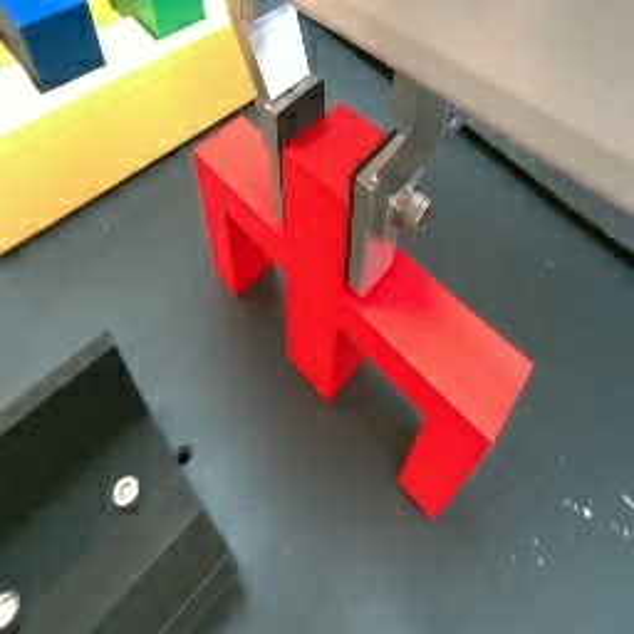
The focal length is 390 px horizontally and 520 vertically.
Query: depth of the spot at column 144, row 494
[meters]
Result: I'd estimate 0.171m.
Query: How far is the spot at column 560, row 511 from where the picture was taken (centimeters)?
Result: 18.3cm from the camera.
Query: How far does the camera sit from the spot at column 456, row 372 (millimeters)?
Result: Looks like 133mm.
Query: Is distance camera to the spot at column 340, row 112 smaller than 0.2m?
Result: yes
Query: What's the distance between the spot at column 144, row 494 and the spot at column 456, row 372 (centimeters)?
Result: Just about 13.7cm.
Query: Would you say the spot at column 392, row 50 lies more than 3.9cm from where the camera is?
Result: yes
